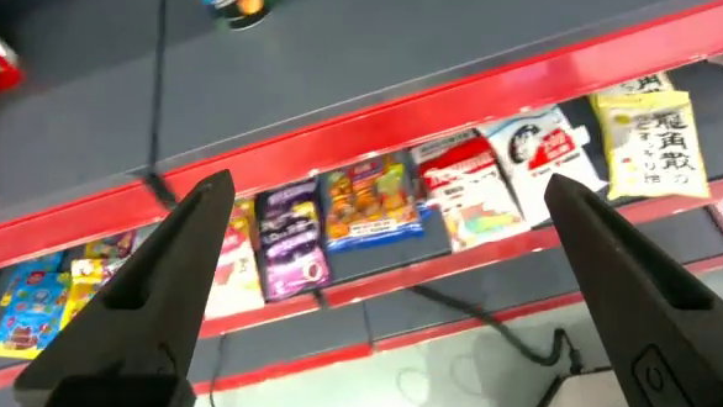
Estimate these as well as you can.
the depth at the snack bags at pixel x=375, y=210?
Approx. 68.0 centimeters.
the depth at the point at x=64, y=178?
Approx. 34.2 centimeters.
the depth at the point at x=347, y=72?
Approx. 31.6 centimeters.
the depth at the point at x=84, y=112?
Approx. 37.7 centimeters.
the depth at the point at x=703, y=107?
Approx. 66.6 centimeters.
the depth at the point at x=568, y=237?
Approx. 11.4 centimeters.
